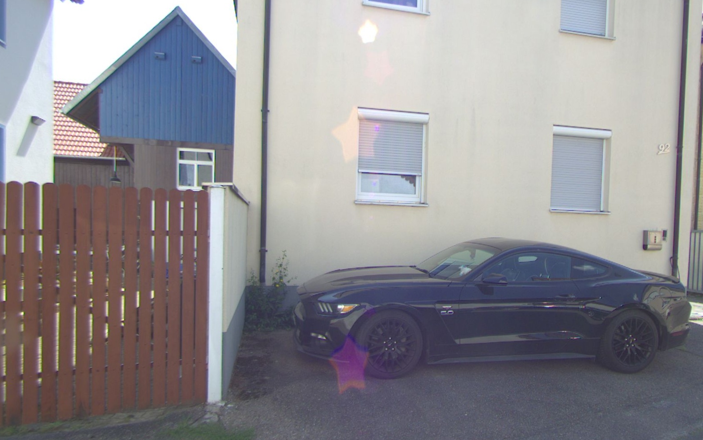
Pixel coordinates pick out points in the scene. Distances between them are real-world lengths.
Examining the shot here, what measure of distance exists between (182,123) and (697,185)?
16317mm

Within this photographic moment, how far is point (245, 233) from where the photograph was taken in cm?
648

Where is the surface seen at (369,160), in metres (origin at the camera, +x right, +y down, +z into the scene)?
(0.29, -0.89, 6.89)

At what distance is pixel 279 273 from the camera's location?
21.4ft

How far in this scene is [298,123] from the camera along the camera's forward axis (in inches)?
259

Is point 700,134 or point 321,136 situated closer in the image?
point 321,136

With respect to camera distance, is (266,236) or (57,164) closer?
(266,236)

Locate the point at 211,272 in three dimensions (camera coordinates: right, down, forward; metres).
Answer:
(-1.10, 0.40, 3.50)

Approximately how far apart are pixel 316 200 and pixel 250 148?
118 cm

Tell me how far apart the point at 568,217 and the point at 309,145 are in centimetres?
450

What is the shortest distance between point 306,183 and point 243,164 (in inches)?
36.2

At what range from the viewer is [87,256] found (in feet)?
10.6

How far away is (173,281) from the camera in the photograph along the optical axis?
341cm

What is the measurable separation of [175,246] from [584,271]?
161 inches

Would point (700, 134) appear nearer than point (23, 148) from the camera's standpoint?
No

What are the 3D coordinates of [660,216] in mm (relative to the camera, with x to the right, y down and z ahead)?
(5572, -59, 7704)

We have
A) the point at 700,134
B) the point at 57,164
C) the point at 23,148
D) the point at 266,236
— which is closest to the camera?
the point at 266,236

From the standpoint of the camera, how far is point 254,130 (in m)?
6.47

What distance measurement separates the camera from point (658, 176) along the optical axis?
769 cm

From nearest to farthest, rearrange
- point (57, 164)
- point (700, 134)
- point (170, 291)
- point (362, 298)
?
1. point (170, 291)
2. point (362, 298)
3. point (700, 134)
4. point (57, 164)

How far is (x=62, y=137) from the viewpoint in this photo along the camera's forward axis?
61.9ft

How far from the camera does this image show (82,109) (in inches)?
627

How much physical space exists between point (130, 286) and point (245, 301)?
3061 mm
